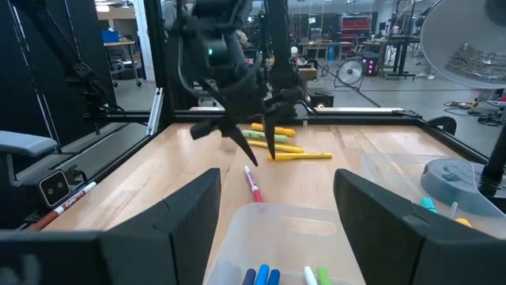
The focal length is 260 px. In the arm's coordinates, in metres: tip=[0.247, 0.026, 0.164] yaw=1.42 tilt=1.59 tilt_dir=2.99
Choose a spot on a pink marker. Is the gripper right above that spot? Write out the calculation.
Pink marker: pixel (255, 189)
Where the gripper would land: below the image
Gap right in the image: about 0.002 m
Gap up in the image: about 0.288 m
Image right, in the arm's axes = (cos(yaw), sin(yaw)) = (cos(1.42), sin(1.42)) = (0.150, 0.989)
Image up, in the arm's axes = (-sin(yaw), cos(yaw)) = (-0.989, 0.150)
Move = gap right * image right + gap up * image up = 0.002 * (0.150, 0.989) + 0.288 * (-0.989, 0.150) = (-0.285, 0.045) m
Target = tip + move = (0.247, 0.026) + (-0.285, 0.045) = (-0.038, 0.071) m
Distance to move = sqrt((-0.285)^2 + 0.045^2) = 0.289 m
Lined up (within 0.02 m)? 0.289 >= 0.02, so no
